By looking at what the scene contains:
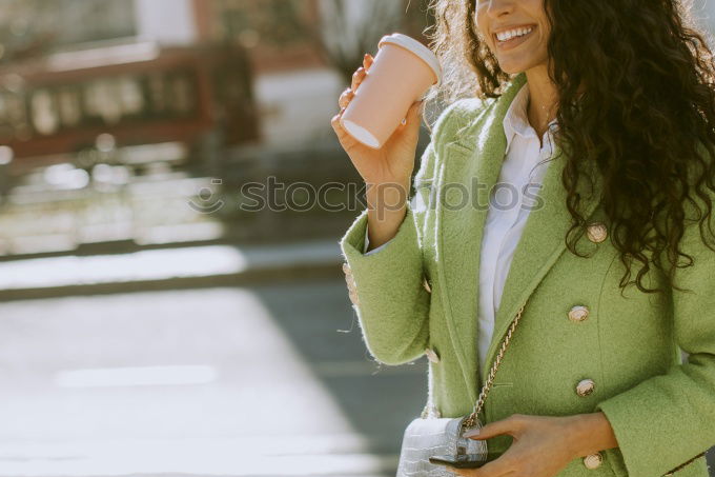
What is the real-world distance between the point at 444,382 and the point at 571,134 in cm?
53

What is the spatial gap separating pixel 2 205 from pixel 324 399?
1087 centimetres

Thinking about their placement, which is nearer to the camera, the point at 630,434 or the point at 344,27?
the point at 630,434

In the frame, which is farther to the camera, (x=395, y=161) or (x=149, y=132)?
(x=149, y=132)

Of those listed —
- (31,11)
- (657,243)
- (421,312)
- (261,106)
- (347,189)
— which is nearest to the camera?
(657,243)

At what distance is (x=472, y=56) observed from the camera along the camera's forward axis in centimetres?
225

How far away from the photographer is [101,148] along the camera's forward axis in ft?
83.2

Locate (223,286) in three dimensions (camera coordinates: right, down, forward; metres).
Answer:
(-1.46, 0.53, 11.89)

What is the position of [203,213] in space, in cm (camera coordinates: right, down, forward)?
(-218, -36, 1536)

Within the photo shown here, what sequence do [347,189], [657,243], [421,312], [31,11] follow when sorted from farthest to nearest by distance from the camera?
[31,11], [347,189], [421,312], [657,243]

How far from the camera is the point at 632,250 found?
5.88ft

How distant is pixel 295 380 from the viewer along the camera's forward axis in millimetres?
7363

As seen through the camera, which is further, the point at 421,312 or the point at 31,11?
the point at 31,11

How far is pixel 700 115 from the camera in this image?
184 cm

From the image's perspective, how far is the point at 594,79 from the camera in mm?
1841

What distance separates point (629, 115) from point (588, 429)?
0.53 m

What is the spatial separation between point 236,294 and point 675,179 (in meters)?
9.74

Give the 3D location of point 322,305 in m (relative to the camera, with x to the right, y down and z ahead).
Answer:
(-0.33, 0.63, 10.18)

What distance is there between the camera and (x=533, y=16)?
1902 mm

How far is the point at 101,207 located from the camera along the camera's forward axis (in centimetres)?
1487

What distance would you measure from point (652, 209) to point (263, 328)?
7.69 m

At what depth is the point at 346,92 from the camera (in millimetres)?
2013

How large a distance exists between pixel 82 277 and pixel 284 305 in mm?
3484
